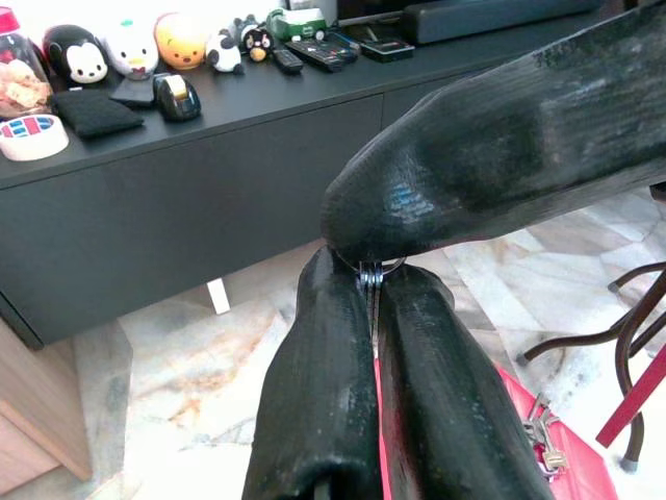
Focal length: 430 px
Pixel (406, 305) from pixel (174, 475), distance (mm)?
937 mm

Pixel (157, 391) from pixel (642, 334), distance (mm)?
1050 mm

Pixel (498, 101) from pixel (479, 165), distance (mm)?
10 mm

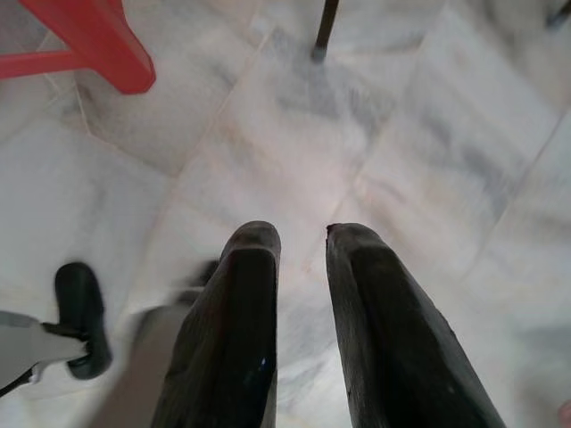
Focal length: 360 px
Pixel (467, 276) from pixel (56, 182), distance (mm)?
768 mm

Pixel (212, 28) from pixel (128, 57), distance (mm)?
175 mm

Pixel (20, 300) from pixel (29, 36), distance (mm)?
454 mm

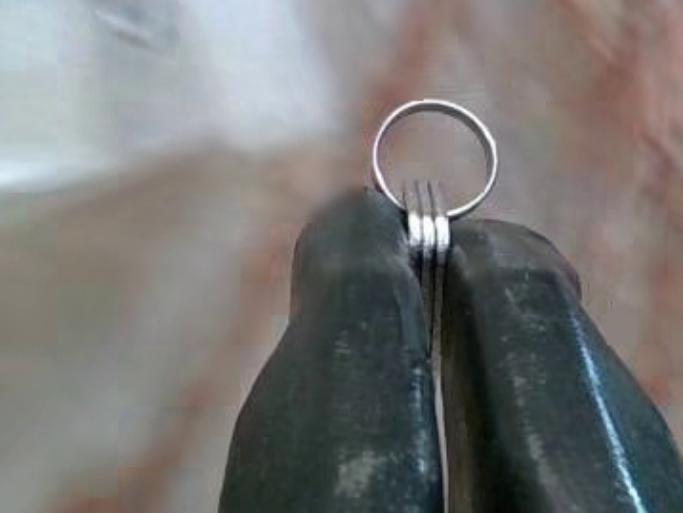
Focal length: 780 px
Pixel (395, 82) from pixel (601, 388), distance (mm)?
165 mm

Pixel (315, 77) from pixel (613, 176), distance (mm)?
223 mm

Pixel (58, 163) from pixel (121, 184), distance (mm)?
14 mm

